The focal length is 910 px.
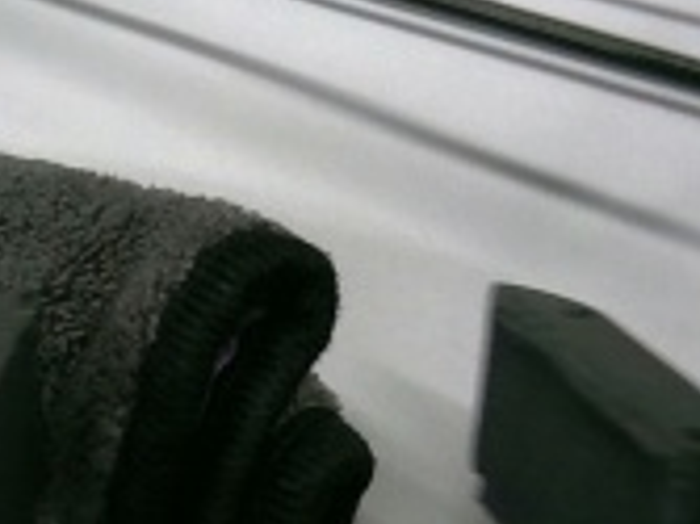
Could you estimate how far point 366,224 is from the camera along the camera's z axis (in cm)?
14.8

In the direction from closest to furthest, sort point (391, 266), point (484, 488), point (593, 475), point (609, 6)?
1. point (593, 475)
2. point (484, 488)
3. point (391, 266)
4. point (609, 6)

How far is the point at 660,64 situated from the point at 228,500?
108 millimetres

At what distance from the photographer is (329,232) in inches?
5.82

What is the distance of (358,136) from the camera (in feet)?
0.518

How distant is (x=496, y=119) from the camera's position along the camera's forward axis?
0.514ft

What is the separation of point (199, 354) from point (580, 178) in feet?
0.272

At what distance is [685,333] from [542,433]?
52 millimetres

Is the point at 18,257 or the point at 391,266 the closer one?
the point at 18,257

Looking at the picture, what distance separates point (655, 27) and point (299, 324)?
3.98 inches

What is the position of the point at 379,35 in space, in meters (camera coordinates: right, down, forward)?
(0.004, -0.041, 0.171)

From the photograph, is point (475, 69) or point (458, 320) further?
point (475, 69)

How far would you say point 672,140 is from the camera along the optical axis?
15.0 cm

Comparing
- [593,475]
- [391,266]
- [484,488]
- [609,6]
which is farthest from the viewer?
[609,6]

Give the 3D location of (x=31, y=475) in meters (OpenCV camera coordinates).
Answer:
(-0.029, 0.020, 0.079)

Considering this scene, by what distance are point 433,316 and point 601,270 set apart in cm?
2.4

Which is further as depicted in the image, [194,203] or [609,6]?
[609,6]

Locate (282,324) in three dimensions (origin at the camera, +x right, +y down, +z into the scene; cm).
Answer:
(-0.7, 0.6, 9.0)

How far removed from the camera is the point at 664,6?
0.165 m

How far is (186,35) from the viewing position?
0.178 m

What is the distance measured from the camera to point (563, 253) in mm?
141

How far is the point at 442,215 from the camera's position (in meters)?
0.147
